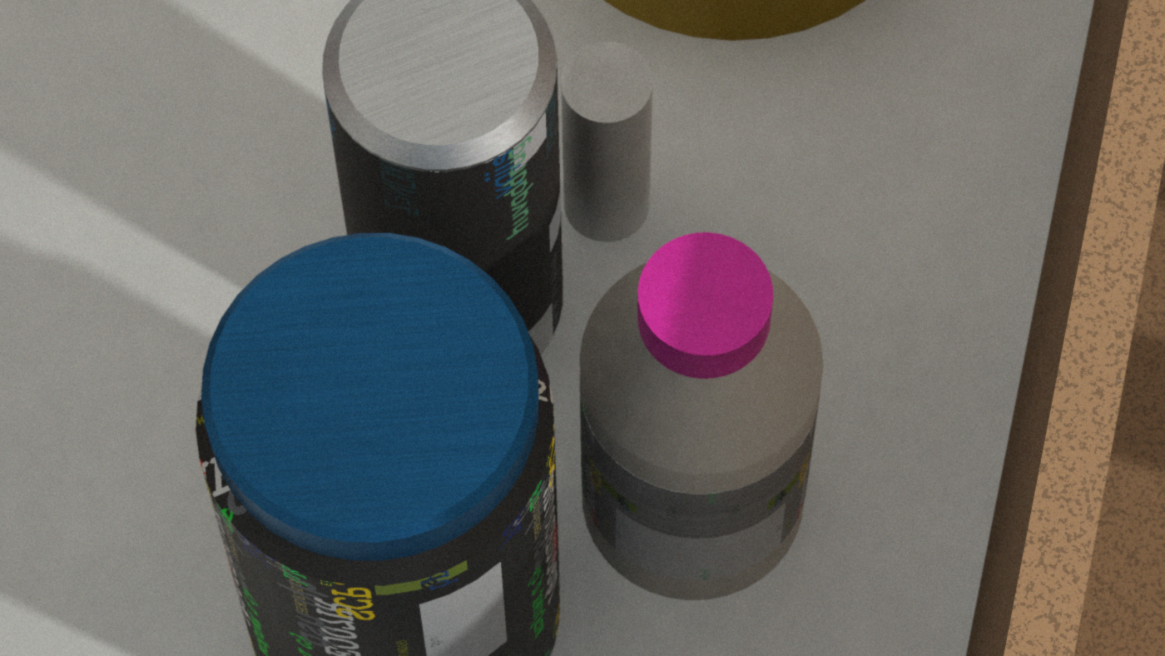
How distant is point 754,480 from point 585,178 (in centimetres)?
11.3

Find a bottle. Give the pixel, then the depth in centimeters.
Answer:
(697,419), 78.7 centimeters

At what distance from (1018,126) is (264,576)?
0.27m

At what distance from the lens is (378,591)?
2.438 ft

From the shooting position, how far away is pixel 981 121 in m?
0.93

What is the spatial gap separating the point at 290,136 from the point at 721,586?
172 mm

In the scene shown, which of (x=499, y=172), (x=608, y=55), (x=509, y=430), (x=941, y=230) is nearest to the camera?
(x=509, y=430)

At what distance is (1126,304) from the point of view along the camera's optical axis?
2.178 feet

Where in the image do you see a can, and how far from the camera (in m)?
[453, 136], 0.776 m

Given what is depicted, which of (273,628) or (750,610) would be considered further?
(750,610)

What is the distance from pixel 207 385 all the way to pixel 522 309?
0.458 ft

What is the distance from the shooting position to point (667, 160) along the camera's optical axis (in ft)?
3.03

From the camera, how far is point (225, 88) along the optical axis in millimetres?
933

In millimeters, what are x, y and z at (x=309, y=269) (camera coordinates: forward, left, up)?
(748, 58, 13)

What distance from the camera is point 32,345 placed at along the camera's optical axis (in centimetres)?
90.2

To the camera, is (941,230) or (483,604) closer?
(483,604)

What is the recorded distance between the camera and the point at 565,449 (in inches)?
35.03

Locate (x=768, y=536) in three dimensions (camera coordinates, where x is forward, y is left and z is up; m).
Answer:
(0.848, -0.045, -0.051)

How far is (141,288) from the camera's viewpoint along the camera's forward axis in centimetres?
90.9
